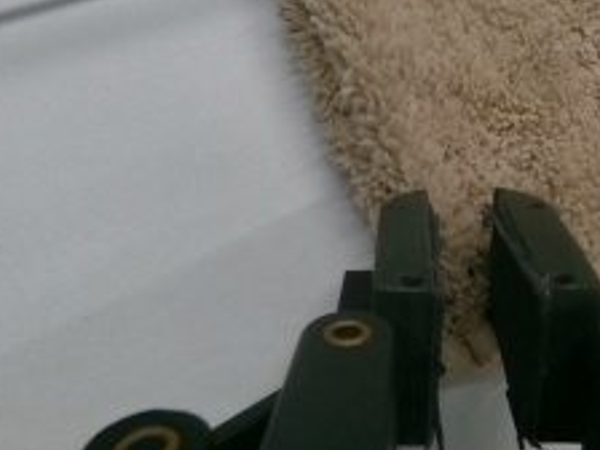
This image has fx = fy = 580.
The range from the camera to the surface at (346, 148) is 4.4 inches.
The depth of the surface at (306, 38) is 5.1 inches.
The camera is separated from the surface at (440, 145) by 4.0 inches.
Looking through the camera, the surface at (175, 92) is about 5.1 inches away.
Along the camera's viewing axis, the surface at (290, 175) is 4.8 inches out.
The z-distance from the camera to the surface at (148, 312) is 4.3 inches.
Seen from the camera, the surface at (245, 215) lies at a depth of 4.6 inches.
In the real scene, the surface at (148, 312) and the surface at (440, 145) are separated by 2.3 inches, point to point.
